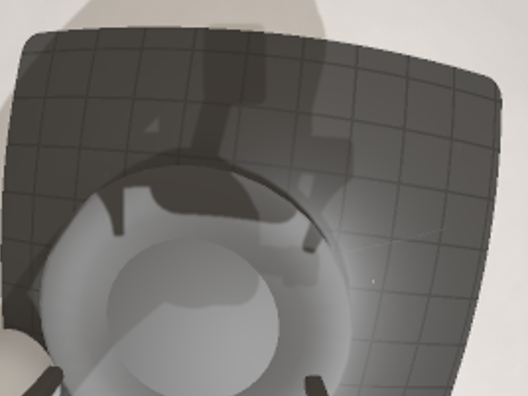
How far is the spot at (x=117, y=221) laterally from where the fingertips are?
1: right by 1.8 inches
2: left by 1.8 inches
2
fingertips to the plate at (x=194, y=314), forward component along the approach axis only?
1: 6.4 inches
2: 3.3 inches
2
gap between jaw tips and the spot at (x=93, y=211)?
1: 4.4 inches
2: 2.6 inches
1
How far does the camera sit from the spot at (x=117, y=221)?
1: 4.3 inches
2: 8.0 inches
2
